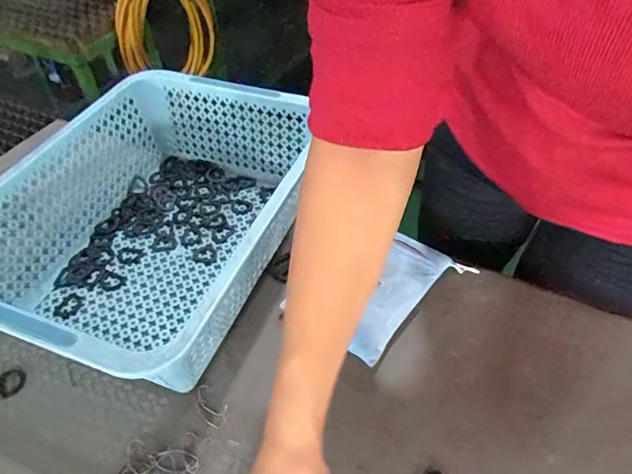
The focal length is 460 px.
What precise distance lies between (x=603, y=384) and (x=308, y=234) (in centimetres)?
32.6

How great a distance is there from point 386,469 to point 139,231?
1.340 ft

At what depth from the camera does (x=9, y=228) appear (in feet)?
1.611

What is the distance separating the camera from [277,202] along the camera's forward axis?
445 mm

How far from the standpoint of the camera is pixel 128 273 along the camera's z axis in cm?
53.9

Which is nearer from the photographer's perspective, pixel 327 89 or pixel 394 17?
pixel 394 17

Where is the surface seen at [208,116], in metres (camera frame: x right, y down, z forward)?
(-0.145, -0.162, 0.633)

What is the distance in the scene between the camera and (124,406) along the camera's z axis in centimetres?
42.6

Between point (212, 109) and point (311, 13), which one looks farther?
point (212, 109)

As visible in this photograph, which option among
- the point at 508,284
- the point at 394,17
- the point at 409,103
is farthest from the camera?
the point at 508,284

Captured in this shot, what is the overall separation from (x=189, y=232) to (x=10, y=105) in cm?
157.9

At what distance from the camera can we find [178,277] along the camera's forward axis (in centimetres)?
53.1

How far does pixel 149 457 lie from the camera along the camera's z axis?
0.385m

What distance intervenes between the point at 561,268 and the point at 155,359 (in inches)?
18.32

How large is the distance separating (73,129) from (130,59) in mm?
1000

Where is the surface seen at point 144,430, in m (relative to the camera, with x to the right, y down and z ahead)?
(-0.155, 0.176, 0.401)

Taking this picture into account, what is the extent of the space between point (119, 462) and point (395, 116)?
14.32 inches

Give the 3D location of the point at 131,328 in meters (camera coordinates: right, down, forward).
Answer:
(-0.198, 0.099, 0.484)

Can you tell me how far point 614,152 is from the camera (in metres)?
0.344

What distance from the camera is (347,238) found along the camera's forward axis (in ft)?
1.019

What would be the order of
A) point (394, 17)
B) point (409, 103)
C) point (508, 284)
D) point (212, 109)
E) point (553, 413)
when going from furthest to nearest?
point (212, 109) → point (508, 284) → point (553, 413) → point (409, 103) → point (394, 17)

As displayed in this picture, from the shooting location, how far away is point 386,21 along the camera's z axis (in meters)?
0.259
